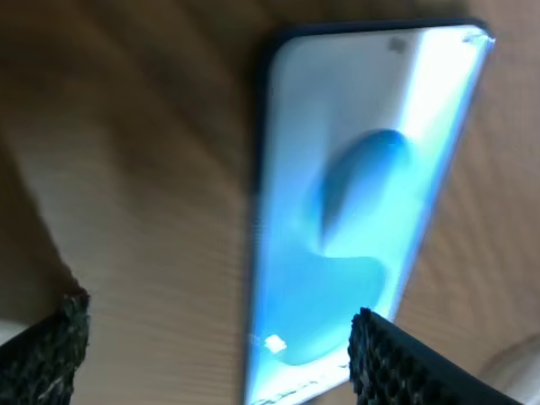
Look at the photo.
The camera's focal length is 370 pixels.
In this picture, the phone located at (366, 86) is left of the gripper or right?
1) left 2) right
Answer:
2) right
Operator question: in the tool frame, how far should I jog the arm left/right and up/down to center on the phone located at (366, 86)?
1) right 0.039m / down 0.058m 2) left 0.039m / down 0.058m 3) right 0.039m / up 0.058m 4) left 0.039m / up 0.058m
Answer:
3) right 0.039m / up 0.058m
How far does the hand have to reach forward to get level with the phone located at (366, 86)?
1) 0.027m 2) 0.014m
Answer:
1) 0.027m
